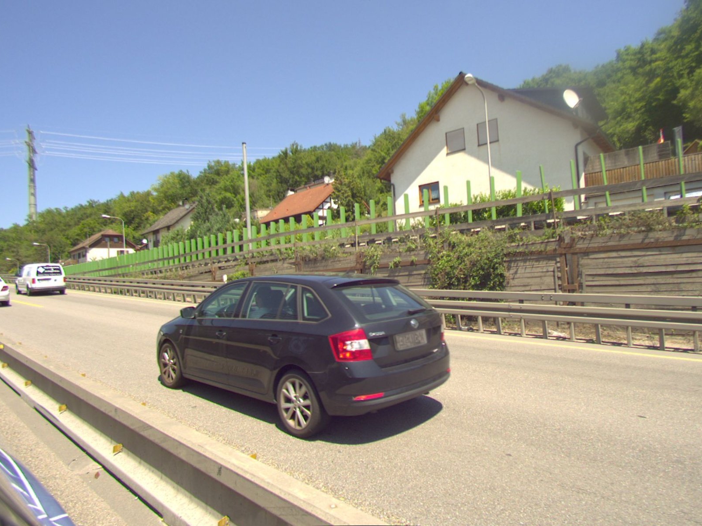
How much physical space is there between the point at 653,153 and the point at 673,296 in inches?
580

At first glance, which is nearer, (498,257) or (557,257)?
(557,257)

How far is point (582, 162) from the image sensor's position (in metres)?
21.3

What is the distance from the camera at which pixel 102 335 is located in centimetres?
1071

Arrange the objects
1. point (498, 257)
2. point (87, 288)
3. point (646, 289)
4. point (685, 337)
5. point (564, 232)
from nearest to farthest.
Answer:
point (685, 337) < point (646, 289) < point (564, 232) < point (498, 257) < point (87, 288)

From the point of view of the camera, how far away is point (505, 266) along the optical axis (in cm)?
1033

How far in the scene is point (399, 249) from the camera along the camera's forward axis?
1298cm

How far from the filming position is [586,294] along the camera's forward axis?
912 centimetres

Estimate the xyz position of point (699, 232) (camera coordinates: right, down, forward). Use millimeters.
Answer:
(6465, -548, 7812)

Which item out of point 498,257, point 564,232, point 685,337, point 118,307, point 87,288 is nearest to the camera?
point 685,337

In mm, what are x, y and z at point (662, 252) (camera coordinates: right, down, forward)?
(6037, -201, 8207)

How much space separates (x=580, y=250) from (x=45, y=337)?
1235 centimetres

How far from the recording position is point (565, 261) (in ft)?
31.2

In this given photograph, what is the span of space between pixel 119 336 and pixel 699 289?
12.2 m

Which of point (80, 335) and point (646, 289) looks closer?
point (646, 289)

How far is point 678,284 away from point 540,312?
6908mm

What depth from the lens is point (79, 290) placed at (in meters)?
30.3

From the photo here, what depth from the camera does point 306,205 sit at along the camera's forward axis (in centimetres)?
4889

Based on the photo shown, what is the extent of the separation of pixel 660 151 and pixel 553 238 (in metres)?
14.1

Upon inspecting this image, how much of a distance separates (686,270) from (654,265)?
0.52 meters

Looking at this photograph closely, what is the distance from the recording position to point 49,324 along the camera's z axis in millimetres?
13481

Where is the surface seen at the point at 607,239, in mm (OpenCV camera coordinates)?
(5380, -483, 8929)

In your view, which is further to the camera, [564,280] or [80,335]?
[80,335]
